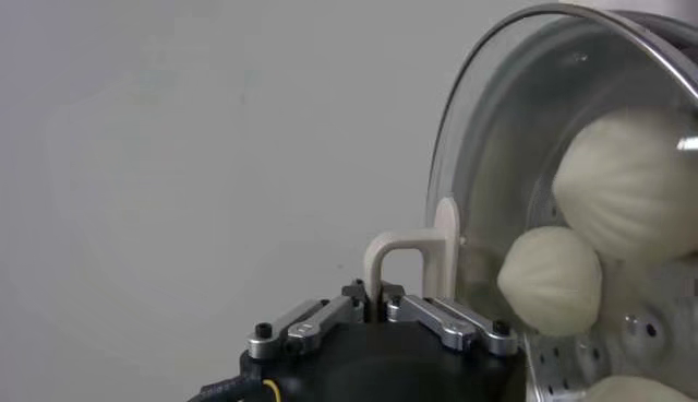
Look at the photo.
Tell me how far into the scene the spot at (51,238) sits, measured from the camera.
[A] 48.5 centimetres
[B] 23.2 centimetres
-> [A]
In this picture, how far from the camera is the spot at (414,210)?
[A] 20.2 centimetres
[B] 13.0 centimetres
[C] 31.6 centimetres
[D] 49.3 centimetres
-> [D]
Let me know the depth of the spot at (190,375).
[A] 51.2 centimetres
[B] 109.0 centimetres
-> [A]
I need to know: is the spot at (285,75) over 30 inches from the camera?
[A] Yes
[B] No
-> [B]
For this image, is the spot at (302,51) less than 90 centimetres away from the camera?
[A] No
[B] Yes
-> [B]
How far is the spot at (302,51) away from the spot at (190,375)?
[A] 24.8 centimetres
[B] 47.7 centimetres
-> [B]
